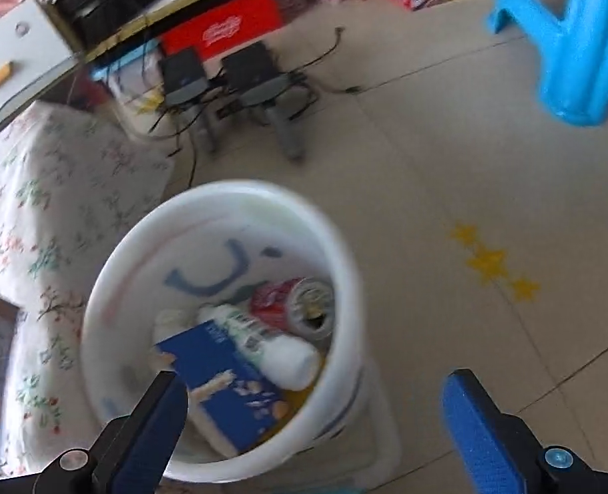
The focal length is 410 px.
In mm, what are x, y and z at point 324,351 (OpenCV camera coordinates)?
(16, 80, 309)

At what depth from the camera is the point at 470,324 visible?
0.49m

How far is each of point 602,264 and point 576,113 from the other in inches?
11.56

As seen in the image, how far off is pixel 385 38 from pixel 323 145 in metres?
0.34

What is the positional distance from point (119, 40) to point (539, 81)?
32.76 inches

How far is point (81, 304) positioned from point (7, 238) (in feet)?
0.38

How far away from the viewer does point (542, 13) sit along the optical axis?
21.65 inches

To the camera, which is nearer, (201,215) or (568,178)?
(201,215)

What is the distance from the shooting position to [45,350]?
235mm

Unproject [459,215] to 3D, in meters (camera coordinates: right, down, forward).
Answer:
(0.225, -0.047, 0.566)

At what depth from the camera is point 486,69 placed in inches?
27.62

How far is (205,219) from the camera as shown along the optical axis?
0.968ft

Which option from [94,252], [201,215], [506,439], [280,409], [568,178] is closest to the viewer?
[506,439]

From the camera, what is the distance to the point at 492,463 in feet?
0.24

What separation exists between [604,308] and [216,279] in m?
0.50

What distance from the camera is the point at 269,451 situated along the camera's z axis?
184mm

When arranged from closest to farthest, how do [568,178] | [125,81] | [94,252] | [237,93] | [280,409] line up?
[280,409] < [94,252] < [568,178] < [237,93] < [125,81]

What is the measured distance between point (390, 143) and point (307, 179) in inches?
5.92

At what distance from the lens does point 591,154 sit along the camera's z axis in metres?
0.56

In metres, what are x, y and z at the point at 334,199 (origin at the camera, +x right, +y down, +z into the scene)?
(0.047, -0.073, 0.630)

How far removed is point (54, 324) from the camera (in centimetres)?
24.7

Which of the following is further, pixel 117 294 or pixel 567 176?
pixel 567 176

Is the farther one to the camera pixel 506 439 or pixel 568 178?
pixel 568 178
